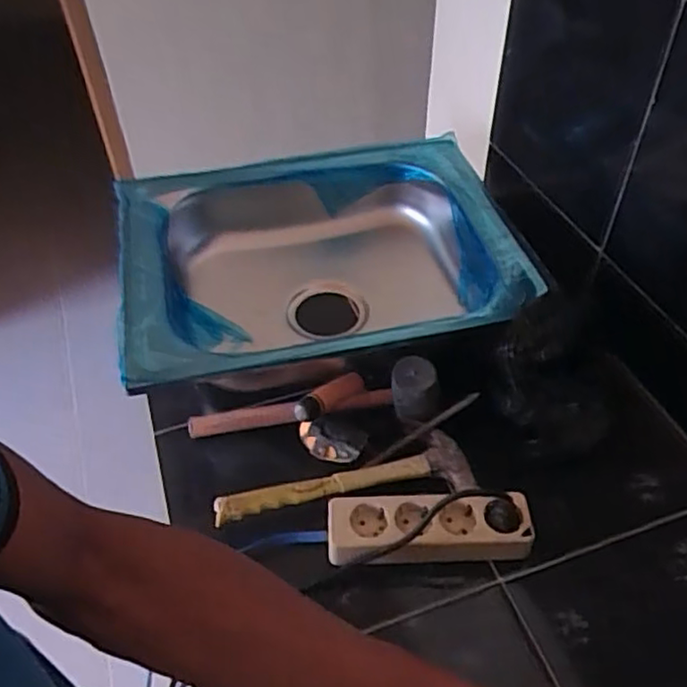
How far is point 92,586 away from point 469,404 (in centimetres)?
50.7

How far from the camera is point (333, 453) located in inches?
28.60

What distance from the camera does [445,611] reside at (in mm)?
636

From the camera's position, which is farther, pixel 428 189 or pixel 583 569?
pixel 428 189

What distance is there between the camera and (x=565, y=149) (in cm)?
105.6

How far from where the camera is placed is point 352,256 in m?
1.02

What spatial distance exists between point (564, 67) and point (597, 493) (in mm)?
578

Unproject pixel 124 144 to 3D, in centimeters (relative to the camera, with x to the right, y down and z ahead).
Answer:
(-70.5, -64.1, 210.7)

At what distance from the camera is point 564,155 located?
41.90 inches

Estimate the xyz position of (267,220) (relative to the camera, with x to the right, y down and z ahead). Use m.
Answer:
(-0.118, -0.192, 1.022)

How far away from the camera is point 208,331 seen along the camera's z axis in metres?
0.89

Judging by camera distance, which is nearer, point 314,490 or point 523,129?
point 314,490

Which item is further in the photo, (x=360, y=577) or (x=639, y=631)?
(x=360, y=577)

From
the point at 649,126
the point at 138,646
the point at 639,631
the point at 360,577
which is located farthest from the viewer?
the point at 649,126

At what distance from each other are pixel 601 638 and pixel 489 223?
0.52 metres

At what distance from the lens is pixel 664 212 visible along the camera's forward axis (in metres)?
0.83

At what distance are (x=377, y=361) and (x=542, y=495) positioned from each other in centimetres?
23.5

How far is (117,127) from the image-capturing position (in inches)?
81.18

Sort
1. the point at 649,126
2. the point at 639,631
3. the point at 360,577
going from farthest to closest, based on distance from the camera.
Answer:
1. the point at 649,126
2. the point at 360,577
3. the point at 639,631

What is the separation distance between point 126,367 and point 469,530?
39.1 centimetres

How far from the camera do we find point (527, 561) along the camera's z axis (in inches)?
26.32

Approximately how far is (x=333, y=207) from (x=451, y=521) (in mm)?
576

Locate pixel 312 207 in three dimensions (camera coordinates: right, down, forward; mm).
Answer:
(-49, -217, 1046)
